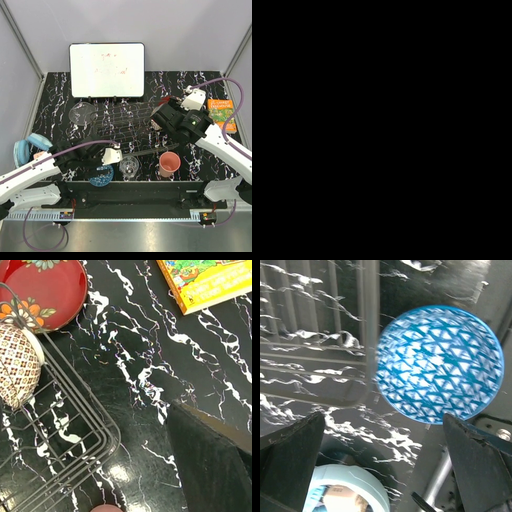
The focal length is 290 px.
Input: Length of the straight line joining the red patterned bowl seen at (39, 286) and the surface at (184, 271) (centimetres)?
Output: ~22.8 cm
Input: How far away does the red patterned bowl seen at (39, 286) sit from the point where this was shot (centimetres)?
Output: ~44.2 cm
Input: So is the beige netted-pattern bowl seen at (6, 364) further from the camera than 76 cm, would you say? Return a boolean.
Output: false
